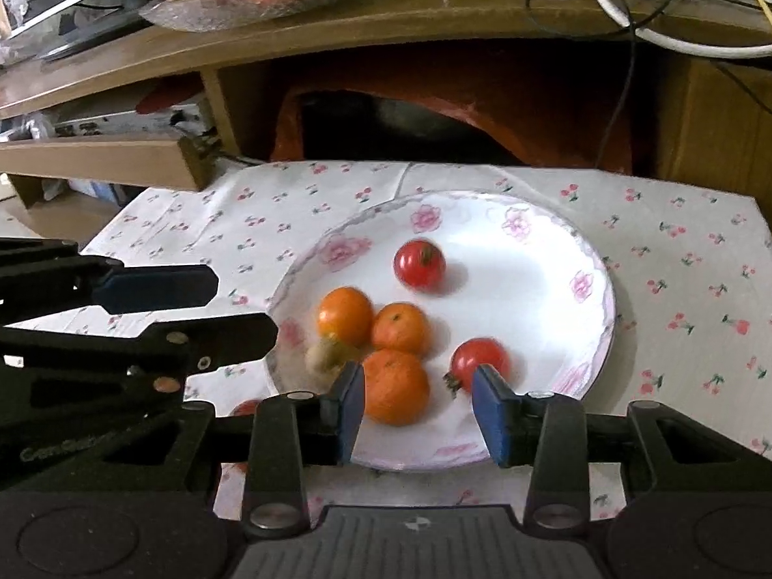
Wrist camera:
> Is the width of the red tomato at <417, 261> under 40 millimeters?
Yes
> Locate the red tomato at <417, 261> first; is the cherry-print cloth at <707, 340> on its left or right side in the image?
Right
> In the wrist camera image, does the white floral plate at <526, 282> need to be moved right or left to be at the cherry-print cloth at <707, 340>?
Right
